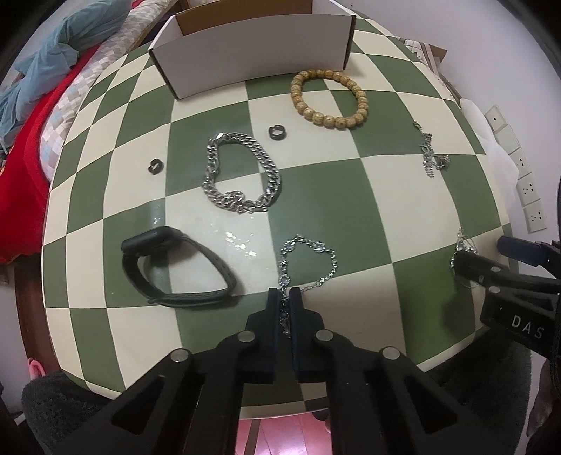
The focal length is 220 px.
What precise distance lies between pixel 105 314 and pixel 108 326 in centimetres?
1.0

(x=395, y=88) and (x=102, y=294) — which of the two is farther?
(x=395, y=88)

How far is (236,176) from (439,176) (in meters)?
0.168

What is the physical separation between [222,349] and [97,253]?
16.5 centimetres

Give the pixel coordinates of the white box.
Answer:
(252,46)

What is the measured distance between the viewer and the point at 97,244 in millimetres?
142

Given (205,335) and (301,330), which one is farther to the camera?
(205,335)

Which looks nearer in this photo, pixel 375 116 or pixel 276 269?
pixel 276 269

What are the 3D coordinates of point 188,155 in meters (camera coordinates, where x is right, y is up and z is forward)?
(-0.076, 0.067, 0.154)

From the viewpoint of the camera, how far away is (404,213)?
0.453 feet

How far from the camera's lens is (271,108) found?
160mm

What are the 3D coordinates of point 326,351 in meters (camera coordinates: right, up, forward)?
(0.016, -0.040, 0.067)

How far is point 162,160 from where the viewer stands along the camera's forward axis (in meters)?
0.155

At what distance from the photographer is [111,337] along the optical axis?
0.126 m

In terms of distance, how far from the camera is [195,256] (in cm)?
13.7

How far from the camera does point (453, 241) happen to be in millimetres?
132

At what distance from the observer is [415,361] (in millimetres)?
116

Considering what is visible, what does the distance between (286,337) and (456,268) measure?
0.134 meters

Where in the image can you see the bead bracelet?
[328, 98]

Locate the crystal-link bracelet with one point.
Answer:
(309, 259)
